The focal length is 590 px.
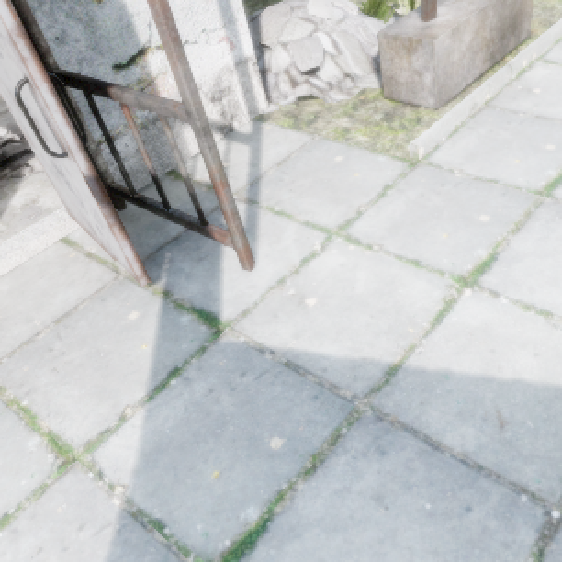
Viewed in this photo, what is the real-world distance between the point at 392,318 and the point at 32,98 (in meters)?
2.19

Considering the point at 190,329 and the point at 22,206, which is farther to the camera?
the point at 22,206

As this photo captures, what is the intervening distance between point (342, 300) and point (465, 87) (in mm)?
2805

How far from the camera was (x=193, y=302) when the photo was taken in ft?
12.2

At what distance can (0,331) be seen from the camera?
12.9ft

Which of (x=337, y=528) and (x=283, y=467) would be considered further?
(x=283, y=467)

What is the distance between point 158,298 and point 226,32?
8.10 ft

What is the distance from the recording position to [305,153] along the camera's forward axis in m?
4.82

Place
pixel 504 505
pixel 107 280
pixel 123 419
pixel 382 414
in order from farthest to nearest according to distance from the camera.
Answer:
pixel 107 280, pixel 123 419, pixel 382 414, pixel 504 505

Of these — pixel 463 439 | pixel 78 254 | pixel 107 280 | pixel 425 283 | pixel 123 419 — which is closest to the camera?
pixel 463 439

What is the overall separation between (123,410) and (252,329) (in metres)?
0.79

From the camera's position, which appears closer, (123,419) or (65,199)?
(123,419)

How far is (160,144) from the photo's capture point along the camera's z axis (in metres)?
4.92

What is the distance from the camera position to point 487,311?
3097mm

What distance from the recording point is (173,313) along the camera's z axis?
145 inches

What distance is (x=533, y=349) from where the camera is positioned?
111 inches

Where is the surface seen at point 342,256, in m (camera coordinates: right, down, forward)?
(0.41, -0.15, 3.73)

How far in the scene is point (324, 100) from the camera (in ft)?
17.9

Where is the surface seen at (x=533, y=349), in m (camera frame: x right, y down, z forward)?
(1.29, 0.35, 2.83)

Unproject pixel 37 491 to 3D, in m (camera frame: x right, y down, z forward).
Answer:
(-1.11, 0.99, 2.94)

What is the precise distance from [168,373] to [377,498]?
1.39 meters

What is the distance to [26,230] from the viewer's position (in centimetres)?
459

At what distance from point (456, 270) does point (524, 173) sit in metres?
1.14
